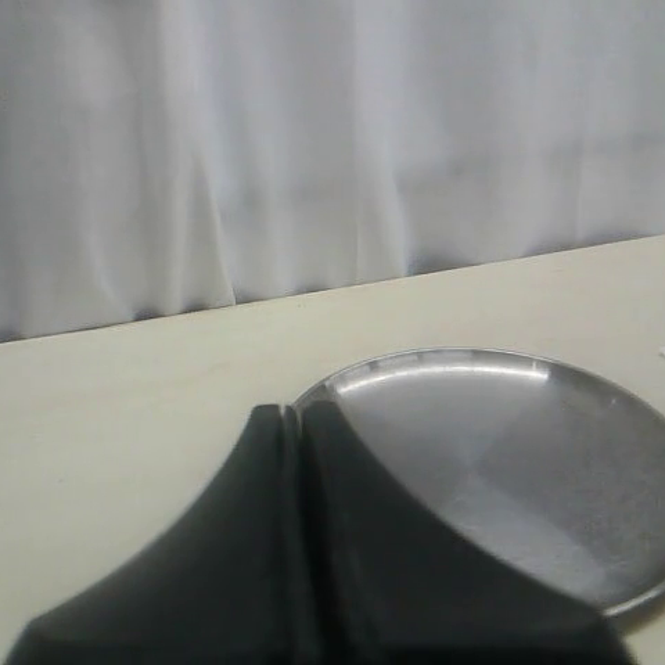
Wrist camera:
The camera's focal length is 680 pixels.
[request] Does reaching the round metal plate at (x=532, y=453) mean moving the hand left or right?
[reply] Right
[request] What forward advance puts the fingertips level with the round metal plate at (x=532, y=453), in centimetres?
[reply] 27.1 cm
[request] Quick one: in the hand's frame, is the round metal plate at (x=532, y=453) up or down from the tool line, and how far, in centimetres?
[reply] Down 17.0 cm
